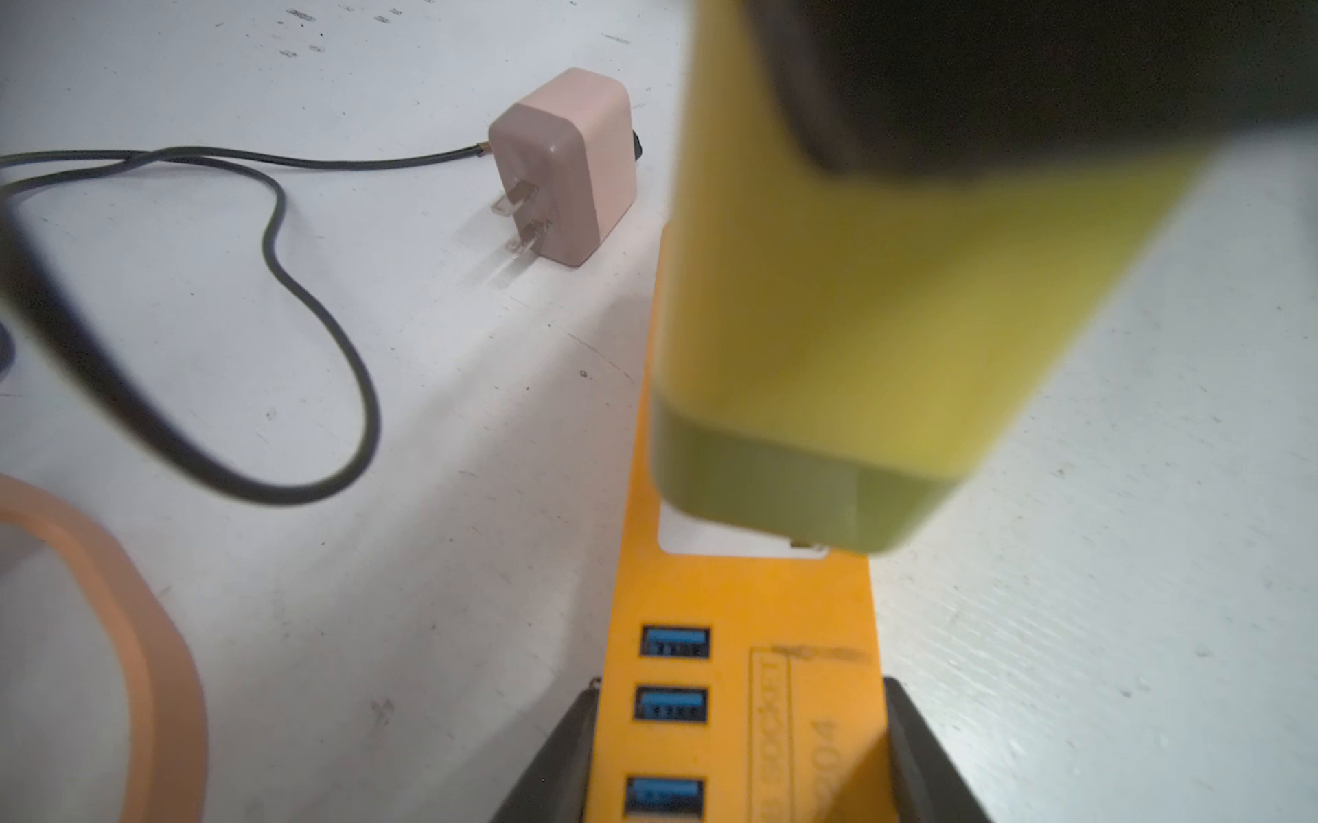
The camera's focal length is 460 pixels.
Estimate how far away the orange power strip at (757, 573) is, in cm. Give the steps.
Physical size ≈ 4.9 cm
Opposite edges: (617, 573), (870, 573)
Size in the image = 870 - 617 = 253 px
Distance = focal length * physical size / size in the image = 460 * 4.9 / 253 = 8.9 cm
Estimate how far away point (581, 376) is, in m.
0.160
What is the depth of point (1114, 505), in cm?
14.1
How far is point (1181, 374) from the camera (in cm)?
16.4
